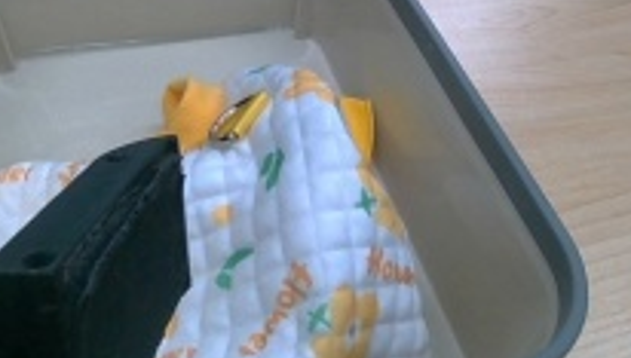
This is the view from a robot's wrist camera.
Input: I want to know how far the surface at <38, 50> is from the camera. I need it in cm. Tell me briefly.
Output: About 34.8 centimeters.
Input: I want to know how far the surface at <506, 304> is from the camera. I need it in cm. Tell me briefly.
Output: About 22.7 centimeters.
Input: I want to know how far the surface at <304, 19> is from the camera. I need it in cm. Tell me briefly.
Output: About 37.1 centimeters.
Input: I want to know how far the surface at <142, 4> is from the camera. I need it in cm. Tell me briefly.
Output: About 34.9 centimeters.
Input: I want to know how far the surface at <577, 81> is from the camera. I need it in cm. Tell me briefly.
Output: About 38.9 centimeters.
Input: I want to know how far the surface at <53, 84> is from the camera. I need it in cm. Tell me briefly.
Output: About 34.1 centimeters.
